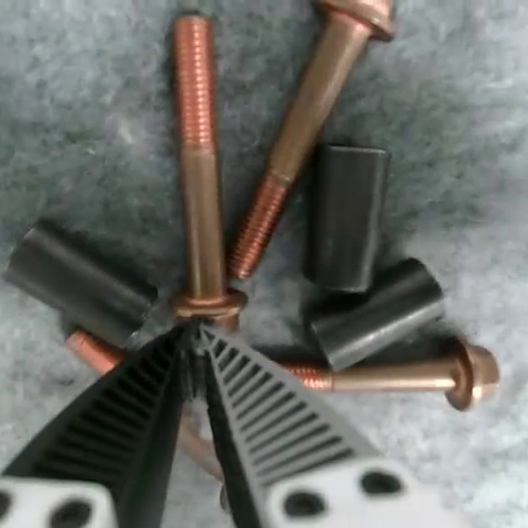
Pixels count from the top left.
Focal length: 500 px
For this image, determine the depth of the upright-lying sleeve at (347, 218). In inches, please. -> about 4.7in
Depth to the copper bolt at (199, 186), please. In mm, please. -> about 120mm
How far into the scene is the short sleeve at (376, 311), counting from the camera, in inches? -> about 5.1in
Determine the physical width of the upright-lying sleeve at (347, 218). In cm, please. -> about 1.7cm
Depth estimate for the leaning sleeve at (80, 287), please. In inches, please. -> about 4.9in
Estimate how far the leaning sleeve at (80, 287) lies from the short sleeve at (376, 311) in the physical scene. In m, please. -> about 0.076m
